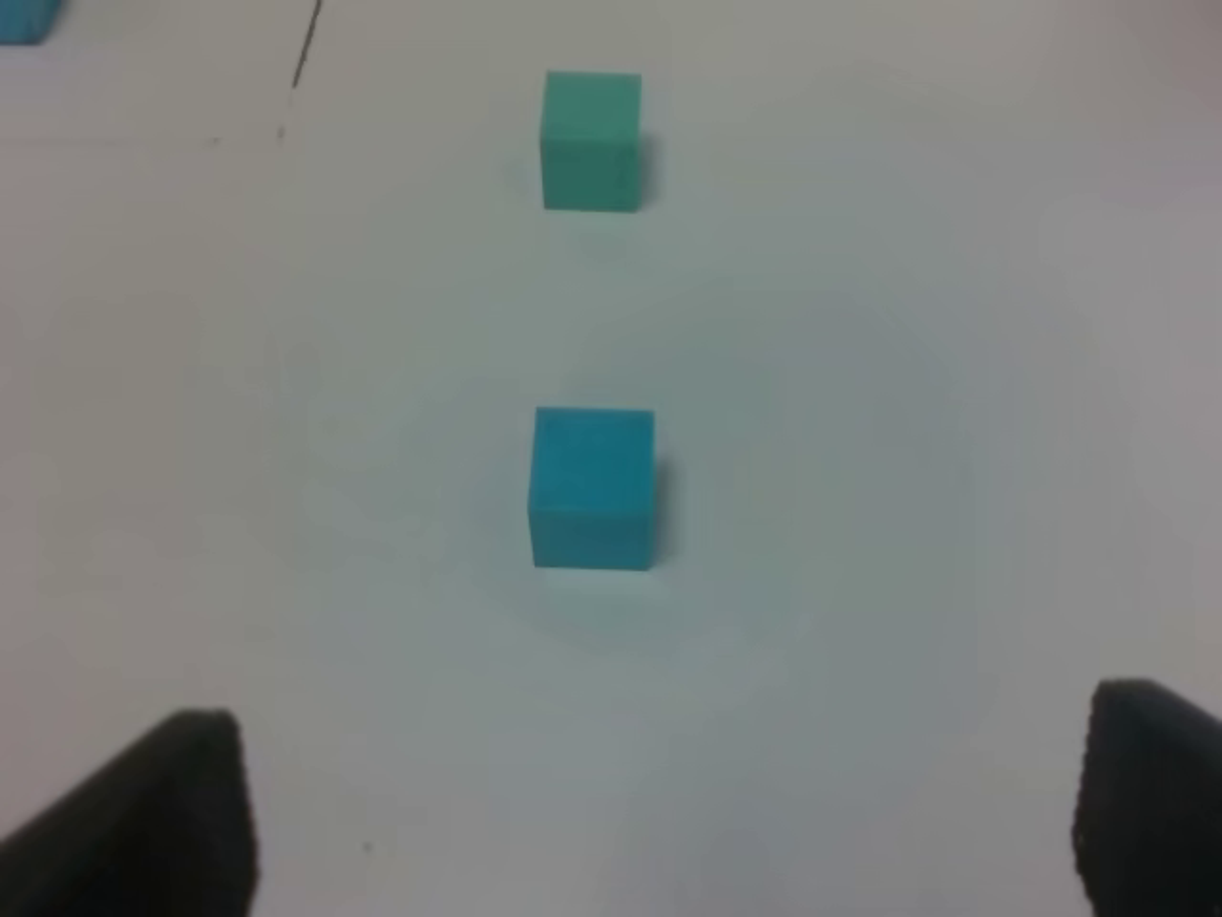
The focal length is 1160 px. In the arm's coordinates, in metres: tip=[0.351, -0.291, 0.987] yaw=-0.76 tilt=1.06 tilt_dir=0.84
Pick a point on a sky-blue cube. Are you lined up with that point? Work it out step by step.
Sky-blue cube: pixel (594, 488)
Where the gripper would land if lowered vertically: below the image
Offset right in the image ≈ -0.009 m
Offset up in the image ≈ 0.174 m
Image right, in the arm's axes = (cos(yaw), sin(yaw)) = (cos(-0.76), sin(-0.76)) = (0.725, -0.689)
Image up, in the arm's axes = (-sin(yaw), cos(yaw)) = (0.689, 0.725)
Move = offset right × image right + offset up × image up = -0.009 × (0.725, -0.689) + 0.174 × (0.689, 0.725) = (0.113, 0.132) m
New position = tip + move = (0.351, -0.291) + (0.113, 0.132) = (0.464, -0.159) m
Length of the move = √(0.113² + 0.132²) = 0.174 m
Lined up (within 0.02 m)? 0.174 ≥ 0.02, so no
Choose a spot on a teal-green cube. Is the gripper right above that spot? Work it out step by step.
Teal-green cube: pixel (594, 140)
Where the gripper would land if lowered vertically: below the image
Offset right in the image ≈ -0.008 m
Offset up in the image ≈ 0.345 m
Image right, in the arm's axes = (cos(yaw), sin(yaw)) = (cos(-0.76), sin(-0.76)) = (0.725, -0.689)
Image up, in the arm's axes = (-sin(yaw), cos(yaw)) = (0.689, 0.725)
Move = offset right × image right + offset up × image up = -0.008 × (0.725, -0.689) + 0.345 × (0.689, 0.725) = (0.232, 0.256) m
New position = tip + move = (0.351, -0.291) + (0.232, 0.256) = (0.583, -0.035) m
Length of the move = √(0.232² + 0.256²) = 0.345 m
Lined up (within 0.02 m)? 0.345 ≥ 0.02, so no
